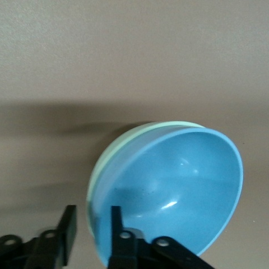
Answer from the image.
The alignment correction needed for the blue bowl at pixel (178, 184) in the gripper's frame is 82 mm to the right and 10 mm up.
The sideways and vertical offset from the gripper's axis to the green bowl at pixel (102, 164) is 7 mm to the right and 42 mm up.
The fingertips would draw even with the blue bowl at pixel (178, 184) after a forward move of 53 mm.
